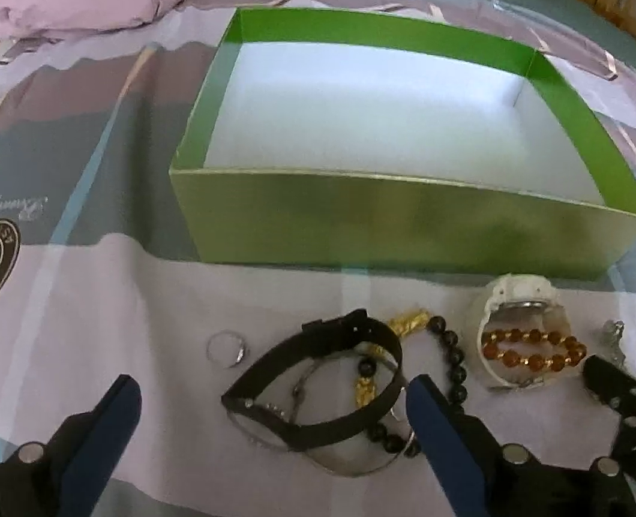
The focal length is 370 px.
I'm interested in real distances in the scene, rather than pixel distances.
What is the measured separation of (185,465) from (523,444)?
0.173 meters

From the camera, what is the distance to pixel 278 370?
16.9 centimetres

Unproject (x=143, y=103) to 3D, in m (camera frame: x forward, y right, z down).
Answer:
(0.278, -0.149, -0.139)

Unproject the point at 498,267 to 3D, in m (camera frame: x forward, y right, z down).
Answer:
(0.204, 0.109, 0.004)

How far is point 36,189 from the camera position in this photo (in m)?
0.230

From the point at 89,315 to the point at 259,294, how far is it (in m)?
0.100

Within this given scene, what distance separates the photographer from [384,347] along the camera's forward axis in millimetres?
176

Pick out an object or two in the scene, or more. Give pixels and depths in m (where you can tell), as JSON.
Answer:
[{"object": "black watch", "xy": [321, 376], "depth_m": 0.174}, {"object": "silver ring", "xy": [227, 347]}, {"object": "empty green box", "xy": [410, 224], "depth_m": 0.173}, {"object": "white watch", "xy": [521, 292], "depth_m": 0.173}]

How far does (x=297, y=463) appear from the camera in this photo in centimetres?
15.0

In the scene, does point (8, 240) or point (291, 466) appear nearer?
point (291, 466)

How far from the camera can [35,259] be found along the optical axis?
0.197 metres

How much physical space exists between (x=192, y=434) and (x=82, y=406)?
0.063 m

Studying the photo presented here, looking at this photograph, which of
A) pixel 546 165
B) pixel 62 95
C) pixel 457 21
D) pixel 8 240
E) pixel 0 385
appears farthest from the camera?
pixel 457 21

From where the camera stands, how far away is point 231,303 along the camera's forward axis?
0.192m

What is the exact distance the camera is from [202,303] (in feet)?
0.623

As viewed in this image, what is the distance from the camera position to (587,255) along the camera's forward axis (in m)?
0.191

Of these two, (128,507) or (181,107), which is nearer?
(128,507)

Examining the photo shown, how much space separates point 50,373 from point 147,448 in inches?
2.92
